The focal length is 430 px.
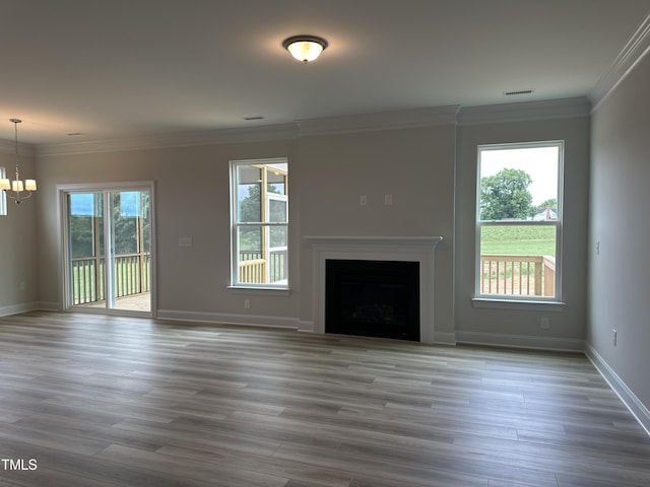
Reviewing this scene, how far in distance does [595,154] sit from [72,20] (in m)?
4.57

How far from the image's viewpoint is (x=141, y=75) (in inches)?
145

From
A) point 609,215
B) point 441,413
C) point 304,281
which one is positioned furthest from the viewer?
point 304,281

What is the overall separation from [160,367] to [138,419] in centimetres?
114

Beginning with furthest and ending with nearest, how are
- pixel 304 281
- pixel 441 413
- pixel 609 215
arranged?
pixel 304 281 > pixel 609 215 > pixel 441 413

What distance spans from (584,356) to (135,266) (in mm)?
6044

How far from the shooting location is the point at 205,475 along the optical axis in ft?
7.43

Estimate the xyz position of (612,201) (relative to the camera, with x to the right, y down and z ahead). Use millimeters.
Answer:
(2439, -357, 3605)

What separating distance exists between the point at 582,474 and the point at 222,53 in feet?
11.6

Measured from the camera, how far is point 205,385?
358cm

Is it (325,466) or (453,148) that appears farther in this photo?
(453,148)

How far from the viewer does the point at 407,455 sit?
97.0 inches

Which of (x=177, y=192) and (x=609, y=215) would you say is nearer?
(x=609, y=215)

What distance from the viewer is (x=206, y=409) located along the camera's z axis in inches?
122

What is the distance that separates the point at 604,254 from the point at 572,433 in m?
1.83

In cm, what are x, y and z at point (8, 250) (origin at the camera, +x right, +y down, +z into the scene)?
(-488, 10, 657)

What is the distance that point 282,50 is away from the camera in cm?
315

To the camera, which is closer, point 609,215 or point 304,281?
point 609,215

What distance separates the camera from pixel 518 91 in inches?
165

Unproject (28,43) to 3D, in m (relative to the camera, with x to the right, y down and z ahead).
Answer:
(-2.07, -1.41, 2.98)

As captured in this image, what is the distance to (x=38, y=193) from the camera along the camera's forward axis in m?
6.94

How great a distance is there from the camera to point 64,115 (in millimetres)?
4938

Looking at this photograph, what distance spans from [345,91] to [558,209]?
2.63 metres
